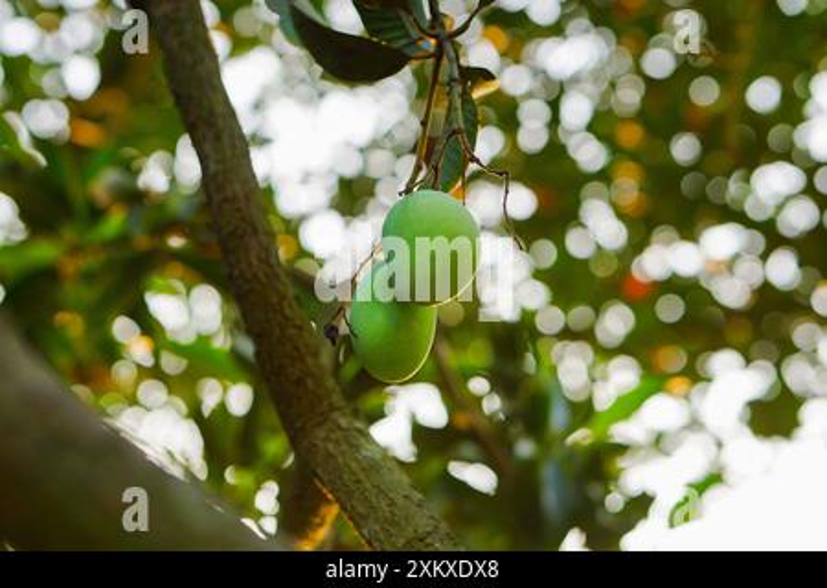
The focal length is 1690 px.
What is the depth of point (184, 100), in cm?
143.6
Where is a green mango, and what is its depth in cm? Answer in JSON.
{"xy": [388, 329], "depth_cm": 127.4}
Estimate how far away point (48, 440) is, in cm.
83.6
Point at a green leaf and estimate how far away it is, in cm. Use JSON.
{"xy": [454, 144], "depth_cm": 129.3}
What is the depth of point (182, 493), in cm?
87.0
